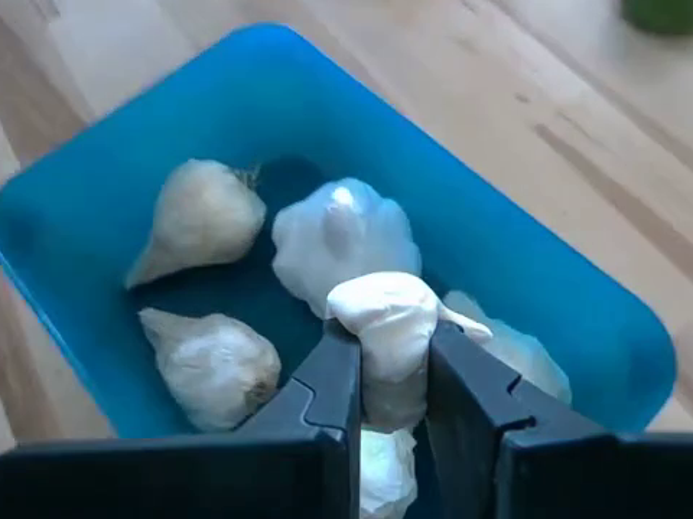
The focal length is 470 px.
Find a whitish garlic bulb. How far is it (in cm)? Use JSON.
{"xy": [220, 365], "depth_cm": 15.5}
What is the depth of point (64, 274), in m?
0.17
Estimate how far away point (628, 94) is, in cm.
23.9
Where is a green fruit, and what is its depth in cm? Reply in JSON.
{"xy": [682, 22], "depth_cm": 24.2}
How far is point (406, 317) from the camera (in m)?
0.10
